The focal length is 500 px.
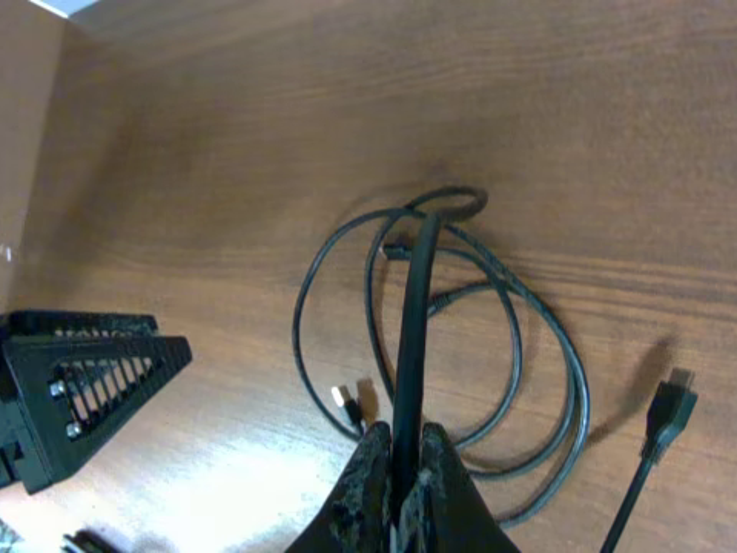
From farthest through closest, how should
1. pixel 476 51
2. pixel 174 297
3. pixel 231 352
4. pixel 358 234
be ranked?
pixel 174 297, pixel 231 352, pixel 358 234, pixel 476 51

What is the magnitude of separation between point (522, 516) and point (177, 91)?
2.011 feet

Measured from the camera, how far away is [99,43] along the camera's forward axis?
810mm

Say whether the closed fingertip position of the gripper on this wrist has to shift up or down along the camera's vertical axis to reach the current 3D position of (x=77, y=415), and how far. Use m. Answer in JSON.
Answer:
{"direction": "down", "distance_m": 0.031}

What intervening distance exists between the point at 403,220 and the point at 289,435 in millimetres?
213

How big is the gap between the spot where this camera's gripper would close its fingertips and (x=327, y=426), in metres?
0.340

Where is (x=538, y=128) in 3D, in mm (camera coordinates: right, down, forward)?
(120, -105, 343)

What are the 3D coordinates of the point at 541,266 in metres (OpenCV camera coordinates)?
(0.117, -0.007, 0.329)

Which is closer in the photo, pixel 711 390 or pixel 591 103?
pixel 711 390

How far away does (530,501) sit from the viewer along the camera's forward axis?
0.311 metres

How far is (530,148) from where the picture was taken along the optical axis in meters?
0.345

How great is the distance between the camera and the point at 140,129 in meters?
0.688

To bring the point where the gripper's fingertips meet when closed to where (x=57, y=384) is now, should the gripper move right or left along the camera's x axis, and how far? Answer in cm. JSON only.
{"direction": "left", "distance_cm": 14.5}

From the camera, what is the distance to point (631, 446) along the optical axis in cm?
28.0

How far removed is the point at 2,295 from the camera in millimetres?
883

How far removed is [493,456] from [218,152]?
43.5 centimetres

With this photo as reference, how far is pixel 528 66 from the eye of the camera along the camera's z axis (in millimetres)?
354

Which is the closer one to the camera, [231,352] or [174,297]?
[231,352]

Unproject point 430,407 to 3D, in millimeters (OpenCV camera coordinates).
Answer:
(46, 96, 364)

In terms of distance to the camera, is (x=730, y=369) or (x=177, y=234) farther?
(x=177, y=234)

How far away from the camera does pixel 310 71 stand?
1.636 ft

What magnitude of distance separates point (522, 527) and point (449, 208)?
0.743ft

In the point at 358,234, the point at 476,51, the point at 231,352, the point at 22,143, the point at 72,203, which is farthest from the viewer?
the point at 22,143

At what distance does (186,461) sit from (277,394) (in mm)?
148

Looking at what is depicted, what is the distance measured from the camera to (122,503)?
586 millimetres

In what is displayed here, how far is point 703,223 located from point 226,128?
47.9 cm

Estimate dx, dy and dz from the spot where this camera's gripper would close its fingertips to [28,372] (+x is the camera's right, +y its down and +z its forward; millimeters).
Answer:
(-153, 7, 130)
